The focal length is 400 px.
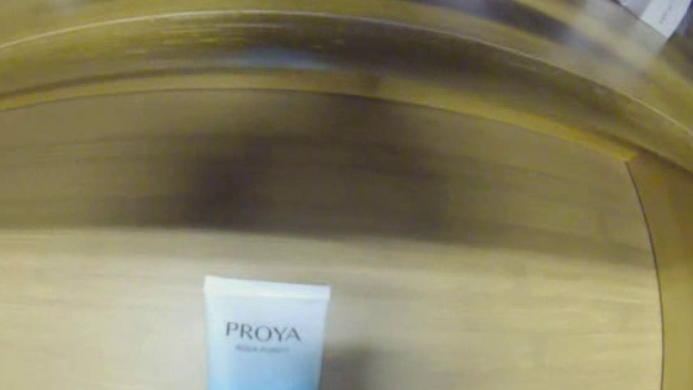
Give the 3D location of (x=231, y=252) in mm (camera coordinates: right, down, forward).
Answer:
(-44, 25, 146)

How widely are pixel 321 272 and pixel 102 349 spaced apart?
9.2cm

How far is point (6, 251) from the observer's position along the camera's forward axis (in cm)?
12.8

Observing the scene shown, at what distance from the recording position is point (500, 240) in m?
0.173

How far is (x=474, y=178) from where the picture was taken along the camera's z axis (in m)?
0.188

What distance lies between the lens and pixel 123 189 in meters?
0.152

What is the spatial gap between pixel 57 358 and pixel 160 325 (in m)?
0.048

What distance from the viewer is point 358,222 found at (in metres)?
0.163

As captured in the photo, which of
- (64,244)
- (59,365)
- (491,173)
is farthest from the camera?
(491,173)

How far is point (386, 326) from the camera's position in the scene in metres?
0.142

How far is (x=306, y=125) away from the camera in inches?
7.27

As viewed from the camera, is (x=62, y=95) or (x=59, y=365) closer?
(x=59, y=365)

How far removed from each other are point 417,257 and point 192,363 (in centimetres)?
10.0

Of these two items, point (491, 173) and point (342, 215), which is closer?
point (342, 215)

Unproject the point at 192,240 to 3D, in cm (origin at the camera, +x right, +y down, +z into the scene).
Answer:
(-5.9, 1.9, 14.6)

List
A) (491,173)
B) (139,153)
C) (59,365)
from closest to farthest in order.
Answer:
1. (59,365)
2. (139,153)
3. (491,173)

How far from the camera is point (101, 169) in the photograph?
0.510 feet

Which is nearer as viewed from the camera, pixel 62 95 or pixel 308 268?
pixel 308 268

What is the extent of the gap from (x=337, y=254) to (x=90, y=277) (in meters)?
0.100

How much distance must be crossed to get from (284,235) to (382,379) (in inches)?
2.92

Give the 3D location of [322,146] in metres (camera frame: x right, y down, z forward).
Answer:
(-0.010, -0.026, 0.180)

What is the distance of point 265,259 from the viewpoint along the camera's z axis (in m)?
0.147

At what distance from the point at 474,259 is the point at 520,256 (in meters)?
0.027
